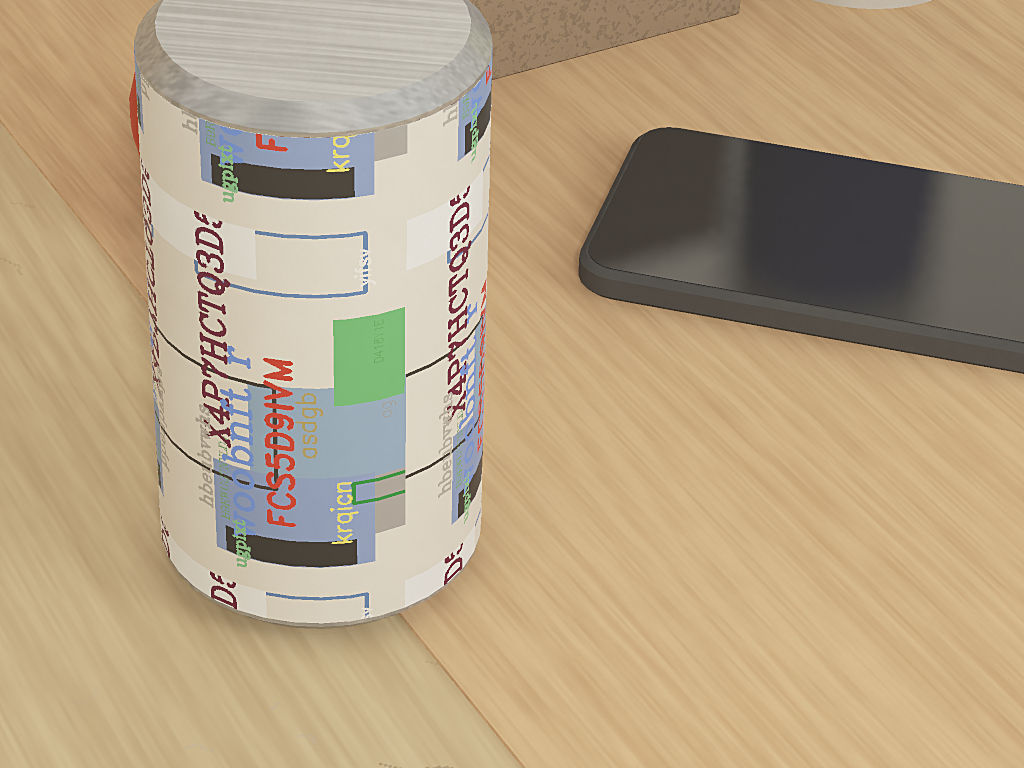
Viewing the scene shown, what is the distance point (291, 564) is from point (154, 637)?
0.114ft

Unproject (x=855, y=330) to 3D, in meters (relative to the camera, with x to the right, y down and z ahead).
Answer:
(0.078, -0.012, 0.679)

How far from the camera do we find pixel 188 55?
1.765ft

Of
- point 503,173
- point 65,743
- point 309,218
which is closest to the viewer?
point 309,218

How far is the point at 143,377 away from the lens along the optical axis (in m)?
0.667

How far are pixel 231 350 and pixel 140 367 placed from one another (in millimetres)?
118

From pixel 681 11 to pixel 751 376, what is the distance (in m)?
0.157

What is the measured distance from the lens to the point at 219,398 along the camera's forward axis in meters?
0.565

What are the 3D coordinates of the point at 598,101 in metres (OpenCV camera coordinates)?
(0.022, -0.073, 0.768)

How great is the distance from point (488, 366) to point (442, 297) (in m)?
0.114

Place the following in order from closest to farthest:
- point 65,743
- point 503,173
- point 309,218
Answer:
point 309,218
point 65,743
point 503,173

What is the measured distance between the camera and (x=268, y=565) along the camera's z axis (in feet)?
1.916

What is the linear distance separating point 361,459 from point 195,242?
0.179 feet

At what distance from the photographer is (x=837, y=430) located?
656 mm

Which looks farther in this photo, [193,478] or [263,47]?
[193,478]

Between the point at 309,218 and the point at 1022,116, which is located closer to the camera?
the point at 309,218

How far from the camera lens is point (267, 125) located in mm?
526

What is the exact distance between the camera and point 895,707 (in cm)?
58.3

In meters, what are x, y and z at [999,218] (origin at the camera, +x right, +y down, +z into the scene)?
(0.116, -0.039, 0.712)

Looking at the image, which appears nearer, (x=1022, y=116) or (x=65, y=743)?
(x=65, y=743)

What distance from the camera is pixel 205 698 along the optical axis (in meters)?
0.582

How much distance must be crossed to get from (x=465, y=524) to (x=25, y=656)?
91 millimetres

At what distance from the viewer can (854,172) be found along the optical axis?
72.7 centimetres
